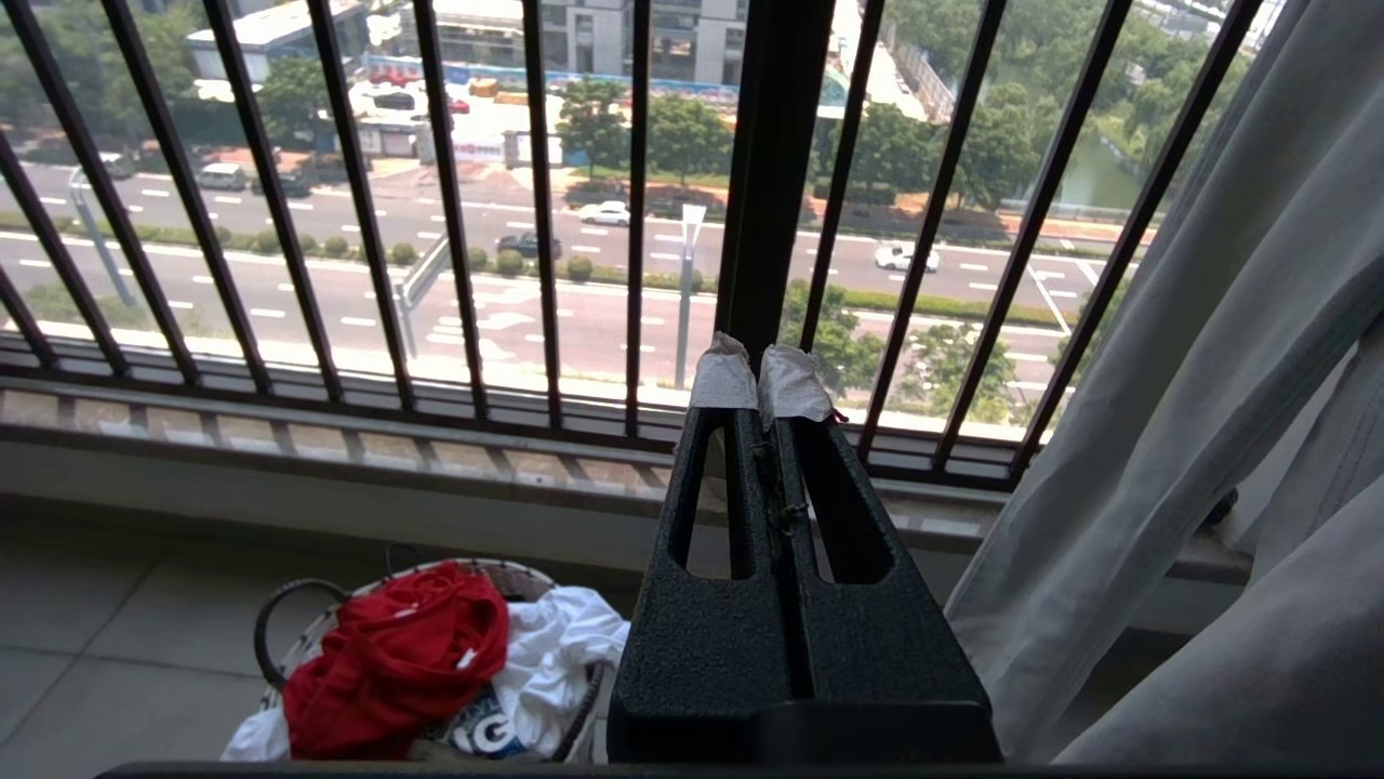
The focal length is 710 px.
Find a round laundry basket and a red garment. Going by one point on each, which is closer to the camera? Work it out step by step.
Round laundry basket: at (521, 582), depth ≈ 94.1 cm
Red garment: at (382, 685), depth ≈ 72.3 cm
Depths: 72.3 < 94.1
Closer to the camera: red garment
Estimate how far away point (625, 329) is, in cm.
108.1
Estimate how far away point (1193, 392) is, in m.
0.475
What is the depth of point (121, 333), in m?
1.200
